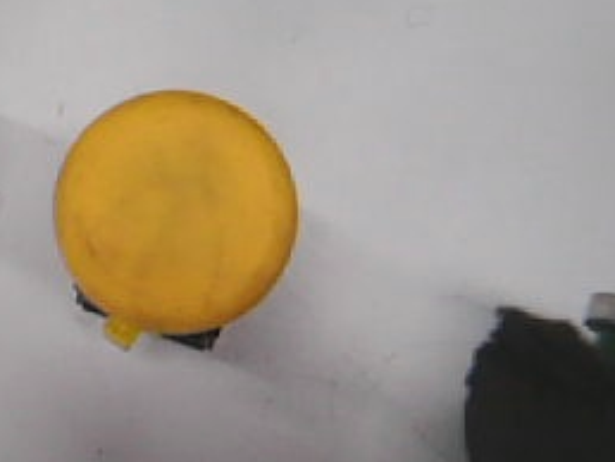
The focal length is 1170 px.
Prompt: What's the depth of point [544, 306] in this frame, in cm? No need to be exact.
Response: I'd say 26 cm.

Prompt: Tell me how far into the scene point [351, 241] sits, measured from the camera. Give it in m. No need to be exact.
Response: Roughly 0.26 m.

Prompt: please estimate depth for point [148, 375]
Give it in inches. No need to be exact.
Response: Somewhere near 10 in.

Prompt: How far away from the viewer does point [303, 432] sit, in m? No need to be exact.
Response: Close to 0.25 m.

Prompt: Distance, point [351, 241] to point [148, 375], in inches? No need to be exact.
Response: approx 2 in

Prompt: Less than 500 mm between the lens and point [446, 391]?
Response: yes

